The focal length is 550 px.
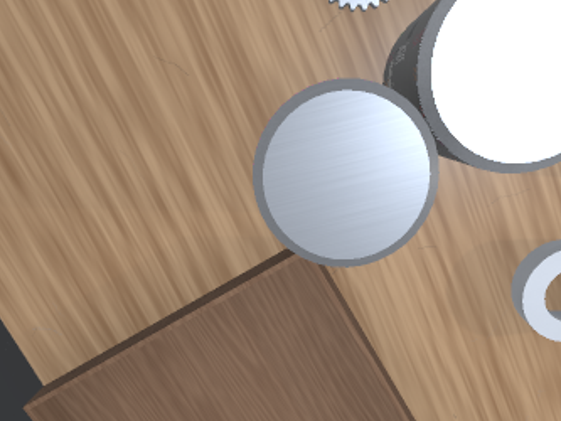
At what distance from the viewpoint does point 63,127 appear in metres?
0.322

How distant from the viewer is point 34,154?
32.5 cm

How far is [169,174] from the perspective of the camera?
32.2 centimetres

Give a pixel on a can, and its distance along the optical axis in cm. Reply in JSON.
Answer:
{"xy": [346, 172], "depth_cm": 19.5}

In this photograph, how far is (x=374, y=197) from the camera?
0.195 metres

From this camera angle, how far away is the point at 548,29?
0.196 metres
